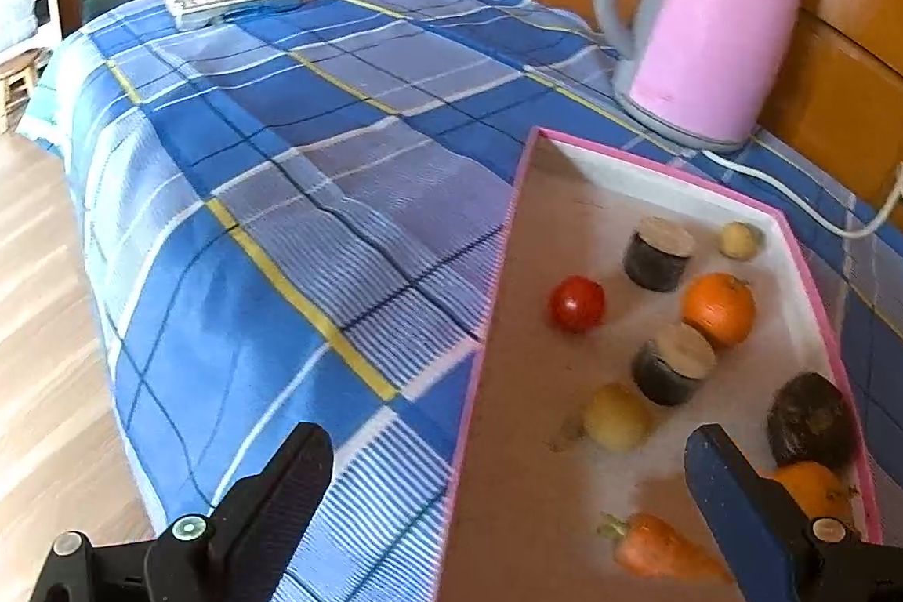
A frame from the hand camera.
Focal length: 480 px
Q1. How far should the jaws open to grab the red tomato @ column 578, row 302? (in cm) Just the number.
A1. 2.4

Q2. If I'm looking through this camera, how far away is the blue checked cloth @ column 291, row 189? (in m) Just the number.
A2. 0.245

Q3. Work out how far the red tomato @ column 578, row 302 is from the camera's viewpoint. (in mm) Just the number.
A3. 207

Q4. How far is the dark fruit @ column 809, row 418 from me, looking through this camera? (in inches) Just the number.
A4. 7.2

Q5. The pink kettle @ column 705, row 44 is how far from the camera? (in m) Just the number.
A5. 0.327

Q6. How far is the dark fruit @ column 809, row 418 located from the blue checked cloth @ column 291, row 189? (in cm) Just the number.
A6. 28.8

